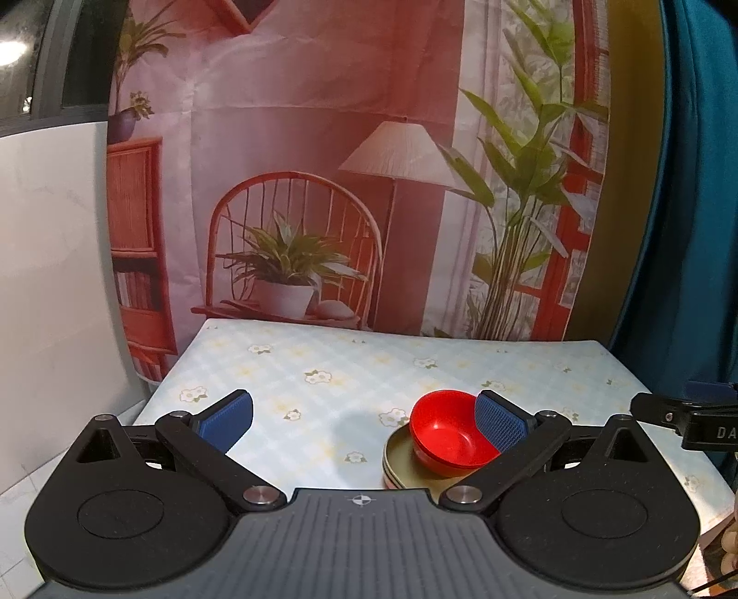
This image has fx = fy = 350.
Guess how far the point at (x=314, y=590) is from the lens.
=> approx. 0.037 metres
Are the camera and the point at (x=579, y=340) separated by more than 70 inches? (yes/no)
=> no
